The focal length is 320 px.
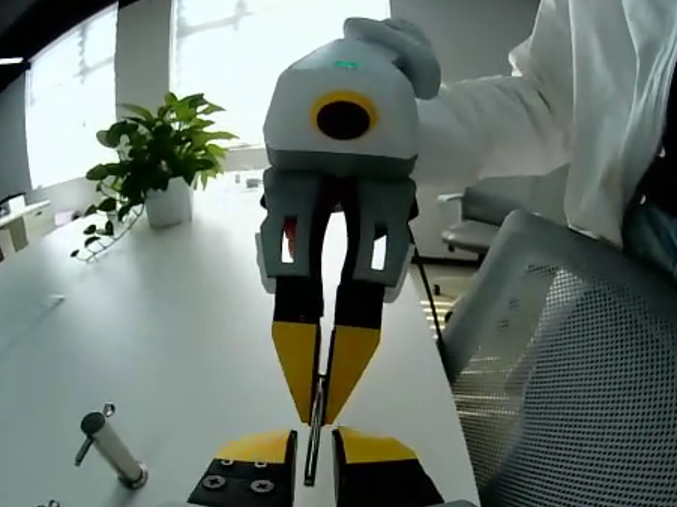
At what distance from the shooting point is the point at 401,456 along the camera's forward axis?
0.260 ft

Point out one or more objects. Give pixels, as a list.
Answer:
- cotter pin (314, 428)

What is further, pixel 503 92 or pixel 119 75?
pixel 119 75

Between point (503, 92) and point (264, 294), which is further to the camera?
point (264, 294)

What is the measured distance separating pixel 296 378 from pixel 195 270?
417 mm

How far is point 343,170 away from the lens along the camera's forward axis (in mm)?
163

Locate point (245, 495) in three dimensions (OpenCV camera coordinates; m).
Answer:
(-0.022, 0.059, 0.059)

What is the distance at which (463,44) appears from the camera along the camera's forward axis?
1.956 m

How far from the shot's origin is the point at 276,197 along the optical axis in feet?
0.528

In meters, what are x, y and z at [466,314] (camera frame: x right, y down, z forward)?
(0.131, 0.059, 0.302)

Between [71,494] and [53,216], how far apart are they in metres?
3.324

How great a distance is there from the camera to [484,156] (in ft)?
0.811

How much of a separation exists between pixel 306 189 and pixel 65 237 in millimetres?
1009

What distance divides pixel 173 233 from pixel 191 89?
2.154 meters

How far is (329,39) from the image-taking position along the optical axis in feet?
6.748

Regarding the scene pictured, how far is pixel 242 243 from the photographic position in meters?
0.606

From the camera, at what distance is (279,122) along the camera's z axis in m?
0.135
